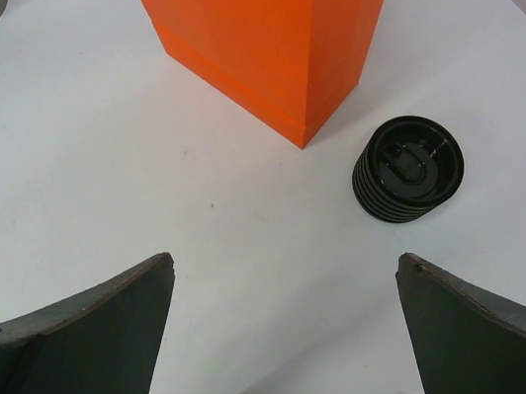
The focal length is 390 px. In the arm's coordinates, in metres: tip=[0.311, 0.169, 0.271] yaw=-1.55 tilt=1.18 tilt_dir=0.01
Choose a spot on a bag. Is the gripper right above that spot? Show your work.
Bag: pixel (273, 38)
Spot straight below the gripper: (283, 307)
Error right in the image: about -0.007 m
Error up in the image: about 0.177 m
Image right, in the arm's axes = (cos(yaw), sin(yaw)) = (cos(-1.55), sin(-1.55)) = (0.021, -1.000)
Image up, in the arm's axes = (-sin(yaw), cos(yaw)) = (1.000, 0.021)
Move = error right * image right + error up * image up = -0.007 * (0.021, -1.000) + 0.177 * (1.000, 0.021) = (0.177, 0.011) m
Target = tip + move = (0.311, 0.169) + (0.177, 0.011) = (0.488, 0.180) m
Length of the move = sqrt(0.177^2 + 0.011^2) = 0.177 m
Lined up (within 0.02 m)? 0.177 >= 0.02, so no
